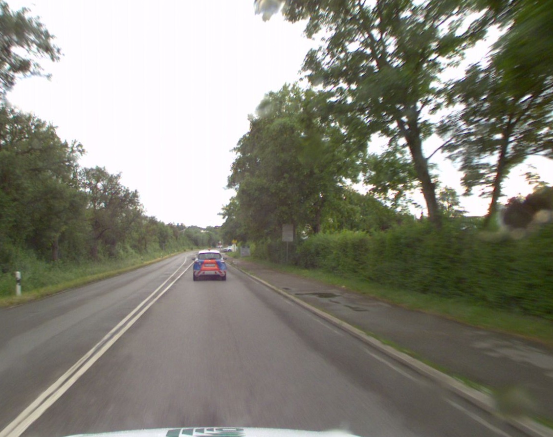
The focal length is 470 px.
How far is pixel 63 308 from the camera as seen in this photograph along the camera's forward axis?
1203 centimetres

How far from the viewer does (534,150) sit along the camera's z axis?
46.2 ft

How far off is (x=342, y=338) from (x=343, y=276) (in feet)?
39.4

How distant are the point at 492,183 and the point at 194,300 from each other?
30.5 ft

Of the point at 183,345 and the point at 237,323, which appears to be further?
the point at 237,323

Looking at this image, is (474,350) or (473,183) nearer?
(474,350)

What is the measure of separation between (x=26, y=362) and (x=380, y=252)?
14058 mm

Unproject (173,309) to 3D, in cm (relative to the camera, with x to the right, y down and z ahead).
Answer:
(-264, 224, 1151)

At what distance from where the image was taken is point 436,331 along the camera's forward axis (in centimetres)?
820

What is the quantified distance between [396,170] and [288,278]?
22.6 ft

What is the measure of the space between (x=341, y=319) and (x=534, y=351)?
11.5ft

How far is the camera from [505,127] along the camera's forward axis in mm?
14780

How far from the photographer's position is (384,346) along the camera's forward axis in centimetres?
727

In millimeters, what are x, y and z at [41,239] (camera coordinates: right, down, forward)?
(-17378, 1483, 32550)

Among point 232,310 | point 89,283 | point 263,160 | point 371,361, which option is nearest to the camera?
point 371,361

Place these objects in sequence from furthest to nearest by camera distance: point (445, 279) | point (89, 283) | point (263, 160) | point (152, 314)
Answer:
point (263, 160) > point (89, 283) > point (445, 279) > point (152, 314)

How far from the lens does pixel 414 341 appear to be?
7495mm

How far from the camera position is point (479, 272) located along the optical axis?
12.0m

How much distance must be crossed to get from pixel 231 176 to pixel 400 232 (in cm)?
2732

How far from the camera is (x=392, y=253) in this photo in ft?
55.0

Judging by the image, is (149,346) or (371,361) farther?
(149,346)

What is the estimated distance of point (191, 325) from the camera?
8880 mm

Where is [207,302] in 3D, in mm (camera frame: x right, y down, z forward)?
(-1969, 2284, 12829)
